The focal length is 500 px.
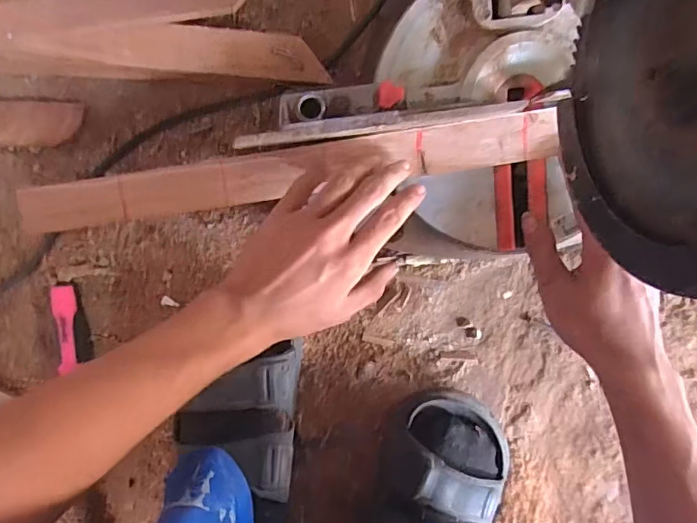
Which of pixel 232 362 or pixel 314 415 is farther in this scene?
pixel 314 415

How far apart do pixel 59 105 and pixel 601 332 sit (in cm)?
45.8

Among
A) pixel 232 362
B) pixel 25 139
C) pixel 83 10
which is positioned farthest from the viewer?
pixel 25 139

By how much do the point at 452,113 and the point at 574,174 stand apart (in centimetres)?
9.6

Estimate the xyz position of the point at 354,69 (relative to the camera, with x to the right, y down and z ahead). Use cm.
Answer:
(0.5, -16.6, 43.8)

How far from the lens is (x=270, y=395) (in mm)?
420

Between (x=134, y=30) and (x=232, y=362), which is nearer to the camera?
(x=232, y=362)

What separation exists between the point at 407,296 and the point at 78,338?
300mm

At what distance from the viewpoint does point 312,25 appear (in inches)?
16.89

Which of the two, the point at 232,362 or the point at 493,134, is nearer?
the point at 232,362

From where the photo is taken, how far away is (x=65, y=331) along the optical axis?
1.406 feet

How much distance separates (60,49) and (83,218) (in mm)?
133

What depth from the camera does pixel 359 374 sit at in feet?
1.54

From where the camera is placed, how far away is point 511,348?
491 mm

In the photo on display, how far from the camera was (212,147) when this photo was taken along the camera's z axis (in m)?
0.43

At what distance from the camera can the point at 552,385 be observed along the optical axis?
50.1cm

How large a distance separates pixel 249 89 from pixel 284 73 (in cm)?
3.8

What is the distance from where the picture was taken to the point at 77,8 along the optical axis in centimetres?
36.6

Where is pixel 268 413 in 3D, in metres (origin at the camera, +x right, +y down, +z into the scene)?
(-0.067, 0.128, 0.419)

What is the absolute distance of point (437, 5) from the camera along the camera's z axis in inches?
15.31

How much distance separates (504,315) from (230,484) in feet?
0.96

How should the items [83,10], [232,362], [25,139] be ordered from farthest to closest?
1. [25,139]
2. [83,10]
3. [232,362]

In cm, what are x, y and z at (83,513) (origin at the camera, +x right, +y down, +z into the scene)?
(-25.0, 23.8, 45.7)
